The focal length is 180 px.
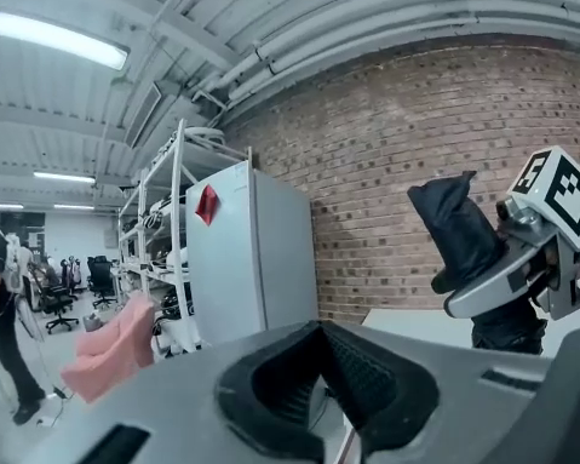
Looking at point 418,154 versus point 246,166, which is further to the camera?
point 418,154

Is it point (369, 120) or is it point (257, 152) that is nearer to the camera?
point (369, 120)

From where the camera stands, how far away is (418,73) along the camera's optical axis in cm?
78.4

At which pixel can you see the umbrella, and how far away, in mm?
(459,240), 140 mm

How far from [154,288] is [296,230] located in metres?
1.87

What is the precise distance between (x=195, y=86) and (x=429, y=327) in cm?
265.0

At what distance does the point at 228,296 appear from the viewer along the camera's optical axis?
75.7 centimetres

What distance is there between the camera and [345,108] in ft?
3.56

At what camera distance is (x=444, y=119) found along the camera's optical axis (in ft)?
2.40

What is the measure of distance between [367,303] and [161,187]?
7.213 ft

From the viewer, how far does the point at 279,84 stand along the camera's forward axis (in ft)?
4.63

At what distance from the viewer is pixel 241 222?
70.8cm

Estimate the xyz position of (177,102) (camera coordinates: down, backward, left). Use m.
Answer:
(-1.235, -1.437, 1.121)

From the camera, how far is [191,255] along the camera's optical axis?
0.93 m

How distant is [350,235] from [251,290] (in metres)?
0.68

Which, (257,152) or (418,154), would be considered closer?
(418,154)

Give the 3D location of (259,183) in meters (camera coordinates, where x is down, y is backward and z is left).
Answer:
(-0.205, -0.766, 0.131)

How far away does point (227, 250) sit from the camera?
756mm
